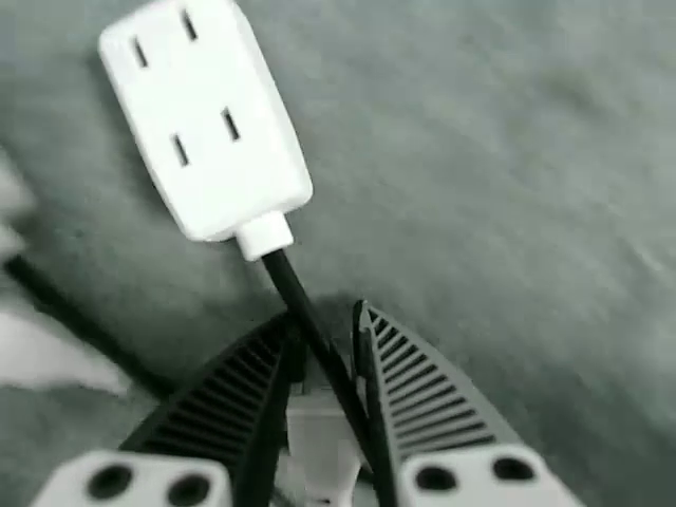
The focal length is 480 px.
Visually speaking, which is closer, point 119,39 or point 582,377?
point 119,39

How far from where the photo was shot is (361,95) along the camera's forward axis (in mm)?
115

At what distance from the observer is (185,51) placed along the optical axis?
103mm

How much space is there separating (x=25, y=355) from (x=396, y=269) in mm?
97

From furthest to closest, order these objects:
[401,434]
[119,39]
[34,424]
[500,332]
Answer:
[34,424], [500,332], [119,39], [401,434]

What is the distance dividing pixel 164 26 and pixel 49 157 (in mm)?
51

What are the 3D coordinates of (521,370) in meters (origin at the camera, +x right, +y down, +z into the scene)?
(0.049, 0.031, 0.129)

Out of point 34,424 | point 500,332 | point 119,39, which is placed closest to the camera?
point 119,39

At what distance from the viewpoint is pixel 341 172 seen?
12.0 centimetres

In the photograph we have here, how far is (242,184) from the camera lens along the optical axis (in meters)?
0.10

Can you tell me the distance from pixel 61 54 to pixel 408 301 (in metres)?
0.11

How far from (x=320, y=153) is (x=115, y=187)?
0.06 metres

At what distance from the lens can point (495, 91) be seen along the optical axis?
11.2 centimetres

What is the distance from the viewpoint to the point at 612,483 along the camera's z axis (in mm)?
136

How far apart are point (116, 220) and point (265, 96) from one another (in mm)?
57

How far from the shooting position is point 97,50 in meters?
0.12

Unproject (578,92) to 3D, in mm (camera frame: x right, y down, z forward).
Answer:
(55, -37, 110)

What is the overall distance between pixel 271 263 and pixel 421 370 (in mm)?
42

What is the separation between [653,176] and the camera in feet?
0.37

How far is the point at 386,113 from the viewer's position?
4.55 inches

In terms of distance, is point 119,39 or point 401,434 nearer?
point 401,434

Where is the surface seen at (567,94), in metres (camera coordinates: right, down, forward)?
(0.053, -0.037, 0.111)

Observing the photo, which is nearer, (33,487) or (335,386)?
(335,386)
